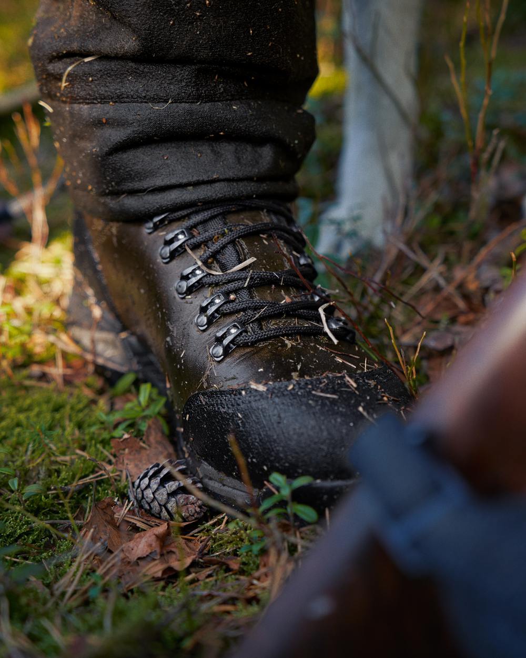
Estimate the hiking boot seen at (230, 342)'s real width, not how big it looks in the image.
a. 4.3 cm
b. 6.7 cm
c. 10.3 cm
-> c. 10.3 cm
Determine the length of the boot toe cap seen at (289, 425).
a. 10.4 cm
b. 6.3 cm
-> a. 10.4 cm
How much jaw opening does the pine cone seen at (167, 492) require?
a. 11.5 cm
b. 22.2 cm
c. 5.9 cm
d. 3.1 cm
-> d. 3.1 cm
